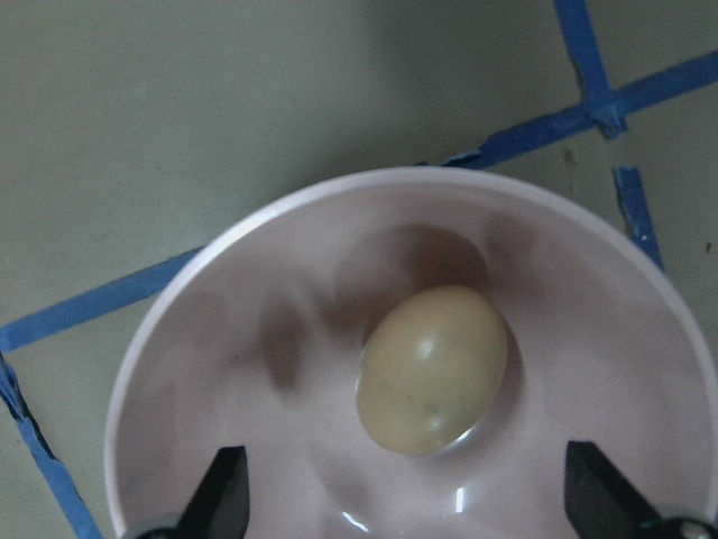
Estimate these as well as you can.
Q1. Hey, is the egg at 434,356 within 6.7cm of your fingertips right now?
A. Yes
B. No
A1. A. Yes

